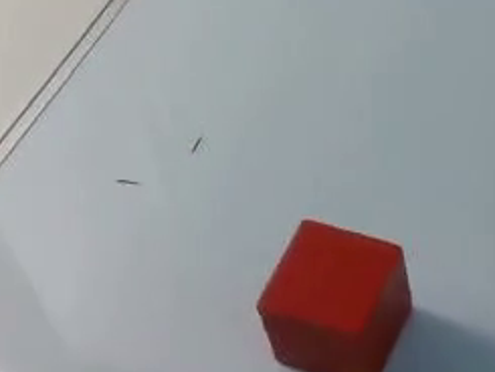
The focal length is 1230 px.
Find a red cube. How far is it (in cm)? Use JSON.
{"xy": [338, 300], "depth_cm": 52.6}
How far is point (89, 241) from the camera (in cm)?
64.1
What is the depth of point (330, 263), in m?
0.539
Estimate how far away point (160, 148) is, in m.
0.675
